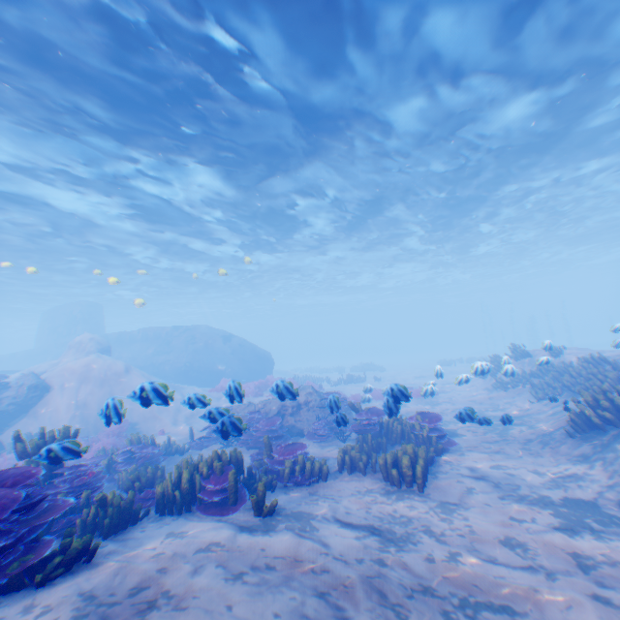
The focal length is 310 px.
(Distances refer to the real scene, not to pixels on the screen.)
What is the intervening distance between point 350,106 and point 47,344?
40903 millimetres

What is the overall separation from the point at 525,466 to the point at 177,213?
69.2 ft

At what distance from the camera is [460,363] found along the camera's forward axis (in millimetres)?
33719

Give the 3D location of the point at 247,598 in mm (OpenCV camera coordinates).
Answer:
(-631, 2911, 3131)

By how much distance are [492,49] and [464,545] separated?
46.2 ft

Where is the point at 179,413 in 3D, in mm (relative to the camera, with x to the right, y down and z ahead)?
(-6784, 5372, 16141)

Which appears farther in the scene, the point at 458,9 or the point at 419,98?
the point at 419,98

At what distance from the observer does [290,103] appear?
38.8 feet

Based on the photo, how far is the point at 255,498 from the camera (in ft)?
18.5

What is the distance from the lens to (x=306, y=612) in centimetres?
301

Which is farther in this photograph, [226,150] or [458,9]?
[226,150]

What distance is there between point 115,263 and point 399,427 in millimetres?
29360

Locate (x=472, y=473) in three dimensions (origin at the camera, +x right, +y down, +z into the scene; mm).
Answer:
(3995, 4019, 7633)

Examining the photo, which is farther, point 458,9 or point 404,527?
point 458,9

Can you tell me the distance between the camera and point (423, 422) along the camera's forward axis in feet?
30.8

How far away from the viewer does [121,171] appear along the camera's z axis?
49.6 feet

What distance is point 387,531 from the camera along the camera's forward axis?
536cm

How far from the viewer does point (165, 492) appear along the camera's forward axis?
6246 mm

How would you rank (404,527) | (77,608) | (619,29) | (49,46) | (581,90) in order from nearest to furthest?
1. (77,608)
2. (404,527)
3. (49,46)
4. (619,29)
5. (581,90)

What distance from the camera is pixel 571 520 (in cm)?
544

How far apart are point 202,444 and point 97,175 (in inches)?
542

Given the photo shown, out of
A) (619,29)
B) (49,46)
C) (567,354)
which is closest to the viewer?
(49,46)

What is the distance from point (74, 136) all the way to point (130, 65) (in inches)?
188
